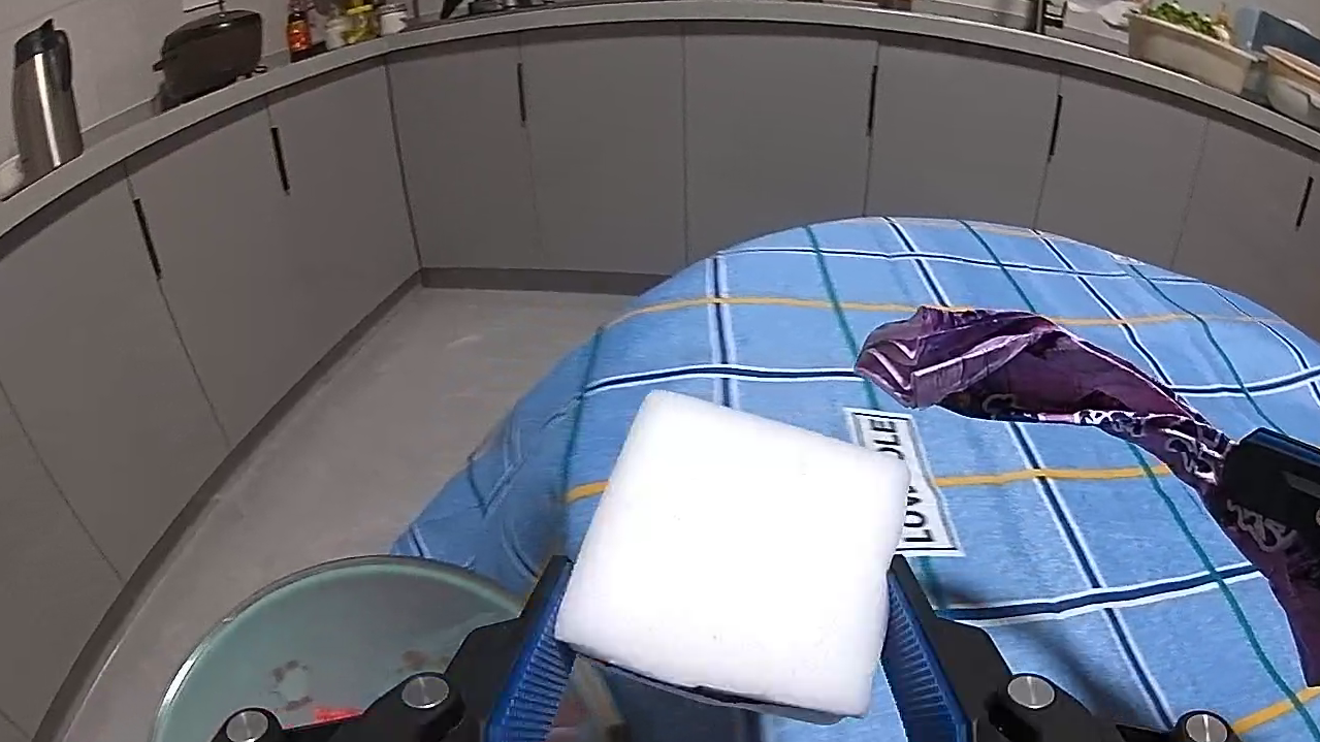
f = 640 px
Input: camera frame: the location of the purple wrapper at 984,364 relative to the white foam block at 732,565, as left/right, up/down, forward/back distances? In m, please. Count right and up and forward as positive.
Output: +0.069, +0.039, +0.055
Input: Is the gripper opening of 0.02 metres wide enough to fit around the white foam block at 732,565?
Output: no
